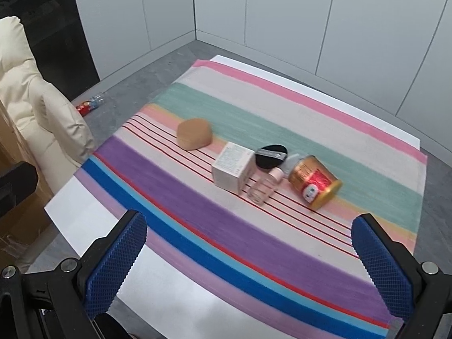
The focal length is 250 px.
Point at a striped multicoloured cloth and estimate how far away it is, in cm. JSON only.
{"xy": [286, 251], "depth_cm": 31.0}
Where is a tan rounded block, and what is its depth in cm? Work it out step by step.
Location: (194, 133)
Opposite edges: (176, 137), (212, 130)
Apparent span = √((212 − 176)² + (137 − 130)²) = 37 px
Real span ≈ 6.4 cm
Depth = focal length × real span / apparent span = 250 × 6.4 / 37 = 43.2 cm
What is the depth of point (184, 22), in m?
1.460
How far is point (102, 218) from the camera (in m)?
0.323
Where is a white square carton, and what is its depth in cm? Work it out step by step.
Location: (233, 167)
Opposite edges: (220, 188), (245, 147)
Apparent span = √((245 − 220)² + (188 − 147)²) = 48 px
Real span ≈ 7.0 cm
Depth = focal length × real span / apparent span = 250 × 7.0 / 48 = 36.5 cm
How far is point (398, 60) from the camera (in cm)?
89.2
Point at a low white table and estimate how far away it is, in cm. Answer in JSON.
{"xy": [182, 291], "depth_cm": 26.8}
